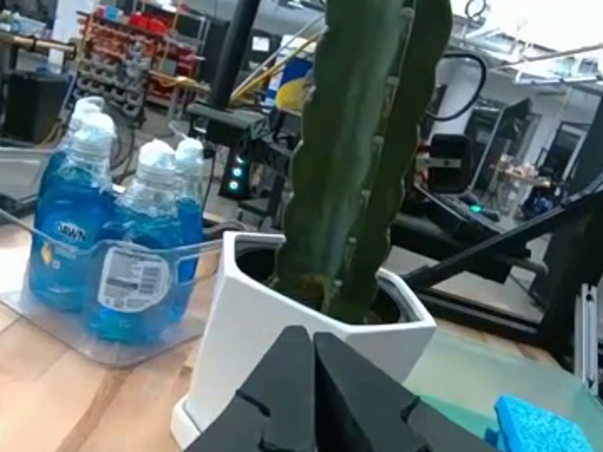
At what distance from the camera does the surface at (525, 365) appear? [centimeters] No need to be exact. It's about 54 centimeters away.
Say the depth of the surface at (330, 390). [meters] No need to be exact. It's 0.08 meters away.
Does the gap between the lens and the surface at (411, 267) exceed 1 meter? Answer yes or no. no
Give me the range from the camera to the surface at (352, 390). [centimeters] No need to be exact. I'd say 8 centimeters.
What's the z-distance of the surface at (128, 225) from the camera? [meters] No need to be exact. Close to 0.41 meters.
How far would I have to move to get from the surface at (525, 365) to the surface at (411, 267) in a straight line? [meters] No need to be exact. ~0.21 meters
